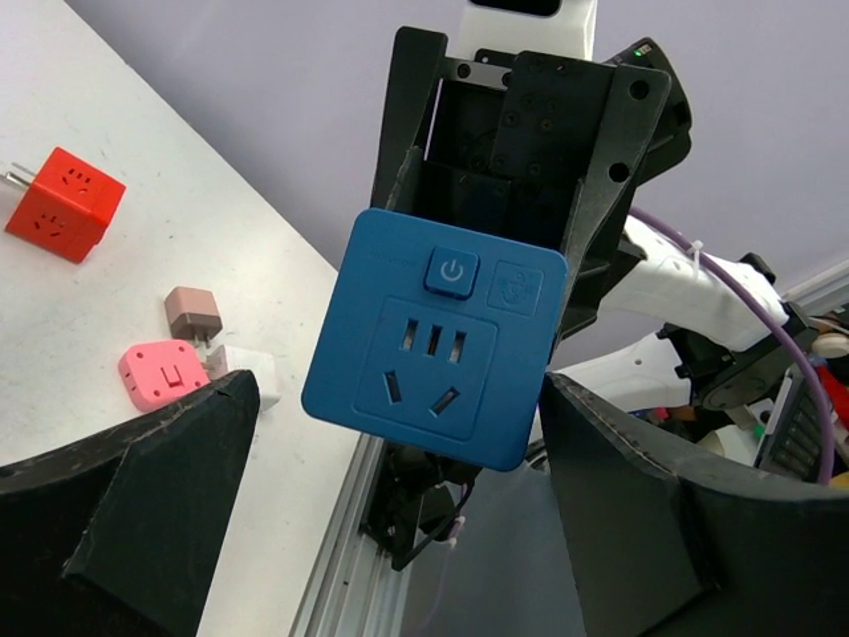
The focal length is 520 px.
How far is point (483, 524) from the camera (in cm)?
70.5
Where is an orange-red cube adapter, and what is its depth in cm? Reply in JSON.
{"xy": [63, 215], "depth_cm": 41.2}
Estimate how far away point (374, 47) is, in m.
0.646
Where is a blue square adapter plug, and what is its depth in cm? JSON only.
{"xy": [443, 317], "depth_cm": 13.5}
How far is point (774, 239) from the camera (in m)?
0.691
